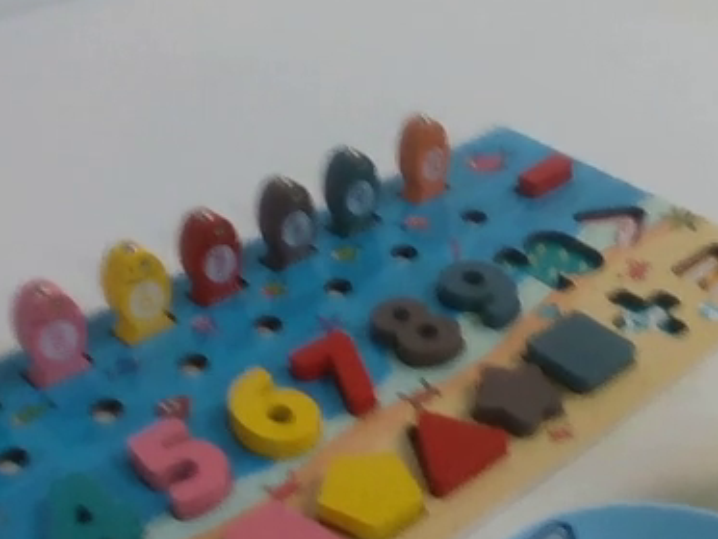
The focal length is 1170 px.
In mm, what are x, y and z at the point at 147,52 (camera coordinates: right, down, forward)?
(-128, -131, 732)

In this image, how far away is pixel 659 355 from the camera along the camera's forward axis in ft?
1.506

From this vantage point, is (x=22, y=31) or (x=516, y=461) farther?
(x=22, y=31)

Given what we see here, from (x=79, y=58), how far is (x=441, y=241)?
0.301 m

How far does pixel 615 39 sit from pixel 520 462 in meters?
0.405

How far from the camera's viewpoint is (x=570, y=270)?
512mm

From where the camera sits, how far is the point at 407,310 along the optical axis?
0.476 meters

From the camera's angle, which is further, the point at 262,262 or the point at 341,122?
the point at 341,122

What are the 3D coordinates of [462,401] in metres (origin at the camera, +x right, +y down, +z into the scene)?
(0.039, 0.050, 0.437)

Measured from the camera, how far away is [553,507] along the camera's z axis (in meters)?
0.392

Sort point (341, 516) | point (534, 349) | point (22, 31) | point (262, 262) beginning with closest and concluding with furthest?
point (341, 516), point (534, 349), point (262, 262), point (22, 31)

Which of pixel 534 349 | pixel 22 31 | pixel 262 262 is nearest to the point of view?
pixel 534 349

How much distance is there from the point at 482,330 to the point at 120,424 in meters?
0.148

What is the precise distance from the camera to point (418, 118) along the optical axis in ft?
1.835

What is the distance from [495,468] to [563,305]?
0.107 m

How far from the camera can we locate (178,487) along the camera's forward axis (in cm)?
39.0

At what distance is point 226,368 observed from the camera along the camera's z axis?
45.5 cm

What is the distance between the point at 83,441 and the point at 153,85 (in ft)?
1.038

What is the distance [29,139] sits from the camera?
2.084 feet

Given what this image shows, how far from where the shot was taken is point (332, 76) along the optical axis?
27.57 inches

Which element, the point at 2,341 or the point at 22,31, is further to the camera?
the point at 22,31

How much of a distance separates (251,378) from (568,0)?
1.507ft

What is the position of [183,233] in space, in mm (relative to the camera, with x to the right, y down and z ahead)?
(-71, -14, 485)
